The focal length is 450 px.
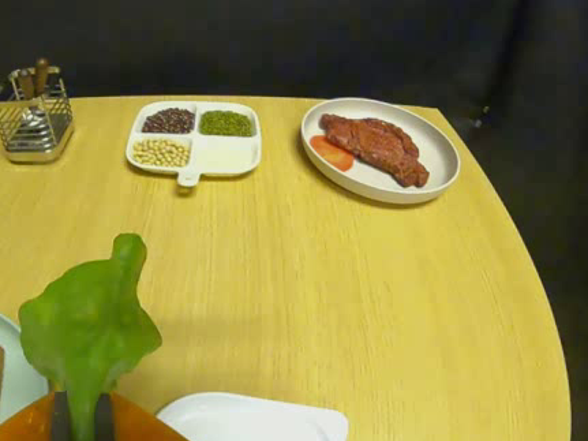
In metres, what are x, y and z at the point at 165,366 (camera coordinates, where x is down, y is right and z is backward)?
(0.130, -0.092, -0.321)

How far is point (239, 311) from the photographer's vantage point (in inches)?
14.61

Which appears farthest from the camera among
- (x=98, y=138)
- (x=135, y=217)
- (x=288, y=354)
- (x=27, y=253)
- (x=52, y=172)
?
(x=98, y=138)

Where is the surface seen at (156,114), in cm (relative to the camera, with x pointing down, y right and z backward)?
(-16.3, -17.5, -55.9)

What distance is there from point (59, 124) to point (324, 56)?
44.2 cm

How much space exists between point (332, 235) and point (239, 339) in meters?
0.158

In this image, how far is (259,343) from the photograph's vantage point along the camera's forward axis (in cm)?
35.2

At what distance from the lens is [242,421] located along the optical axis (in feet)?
0.943

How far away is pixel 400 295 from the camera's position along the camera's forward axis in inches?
16.09

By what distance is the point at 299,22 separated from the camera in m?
0.647

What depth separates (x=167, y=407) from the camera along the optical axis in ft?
0.937

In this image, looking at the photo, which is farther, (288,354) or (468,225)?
(468,225)

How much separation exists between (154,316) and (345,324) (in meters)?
0.164

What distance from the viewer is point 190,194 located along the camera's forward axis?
472 mm

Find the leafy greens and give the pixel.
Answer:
[90, 331]

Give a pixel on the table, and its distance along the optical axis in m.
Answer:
(375, 326), 0.379 m

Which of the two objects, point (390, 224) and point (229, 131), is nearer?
point (390, 224)

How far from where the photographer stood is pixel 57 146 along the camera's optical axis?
1.589ft

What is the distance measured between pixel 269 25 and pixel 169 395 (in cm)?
59.8
